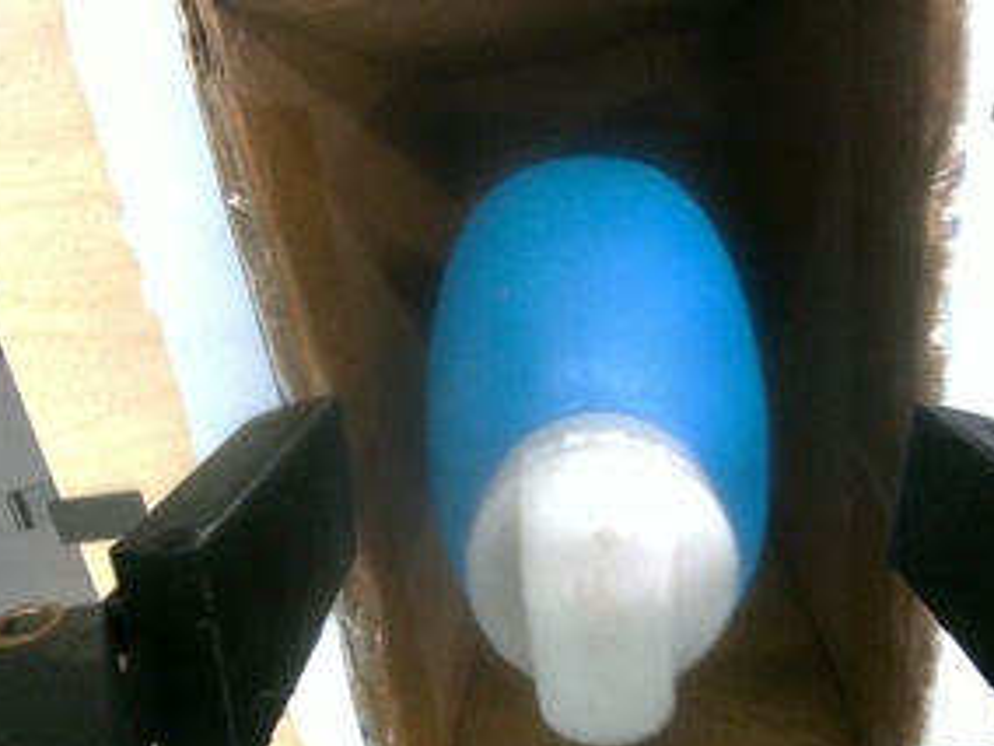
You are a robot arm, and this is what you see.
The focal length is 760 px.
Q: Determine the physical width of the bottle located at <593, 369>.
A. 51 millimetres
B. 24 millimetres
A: A. 51 millimetres
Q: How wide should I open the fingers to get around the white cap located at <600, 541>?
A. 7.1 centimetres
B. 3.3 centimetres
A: B. 3.3 centimetres
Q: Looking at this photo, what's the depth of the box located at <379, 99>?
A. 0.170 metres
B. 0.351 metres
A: A. 0.170 metres
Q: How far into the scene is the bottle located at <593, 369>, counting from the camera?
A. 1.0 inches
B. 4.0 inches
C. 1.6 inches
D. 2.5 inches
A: B. 4.0 inches
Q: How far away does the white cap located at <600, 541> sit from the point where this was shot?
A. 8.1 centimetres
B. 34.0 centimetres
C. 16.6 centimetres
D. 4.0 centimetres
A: A. 8.1 centimetres
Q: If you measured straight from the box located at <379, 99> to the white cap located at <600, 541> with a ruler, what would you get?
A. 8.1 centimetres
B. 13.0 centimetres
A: B. 13.0 centimetres
